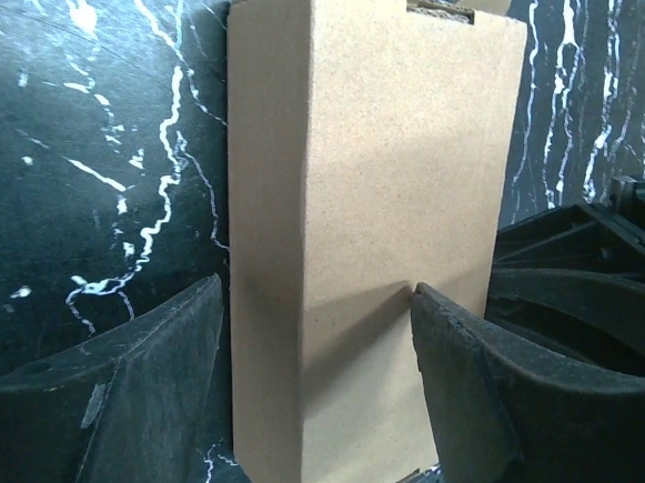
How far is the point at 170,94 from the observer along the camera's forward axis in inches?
5.42

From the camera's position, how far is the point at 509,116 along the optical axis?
15.7 cm

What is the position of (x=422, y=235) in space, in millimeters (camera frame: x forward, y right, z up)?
(145, 33, 2)

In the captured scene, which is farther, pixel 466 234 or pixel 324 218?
pixel 466 234

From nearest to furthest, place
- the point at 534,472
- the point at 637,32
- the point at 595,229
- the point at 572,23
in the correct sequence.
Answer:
the point at 534,472, the point at 595,229, the point at 572,23, the point at 637,32

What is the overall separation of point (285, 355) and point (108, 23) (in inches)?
4.36

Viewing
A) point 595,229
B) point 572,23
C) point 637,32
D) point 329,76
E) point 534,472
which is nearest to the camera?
point 534,472

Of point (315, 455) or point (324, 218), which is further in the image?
point (315, 455)

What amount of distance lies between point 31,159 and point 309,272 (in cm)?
8.5

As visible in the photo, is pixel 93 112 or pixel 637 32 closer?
pixel 93 112

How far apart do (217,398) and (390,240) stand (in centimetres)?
10.1

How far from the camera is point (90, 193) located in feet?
0.433

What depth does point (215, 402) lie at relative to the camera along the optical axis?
0.179m

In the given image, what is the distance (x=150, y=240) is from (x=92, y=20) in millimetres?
68

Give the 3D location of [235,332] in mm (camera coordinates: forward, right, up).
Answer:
(161, -32, -34)

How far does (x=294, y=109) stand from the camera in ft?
0.370

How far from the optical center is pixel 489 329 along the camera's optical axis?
0.098 meters

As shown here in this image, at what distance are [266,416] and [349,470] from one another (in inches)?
1.39

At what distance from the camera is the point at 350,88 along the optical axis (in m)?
0.113

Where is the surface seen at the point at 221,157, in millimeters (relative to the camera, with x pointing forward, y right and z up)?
(153, -36, 30)

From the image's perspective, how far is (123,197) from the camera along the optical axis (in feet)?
0.453

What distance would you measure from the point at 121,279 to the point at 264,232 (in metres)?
0.053

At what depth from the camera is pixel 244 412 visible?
0.168 m
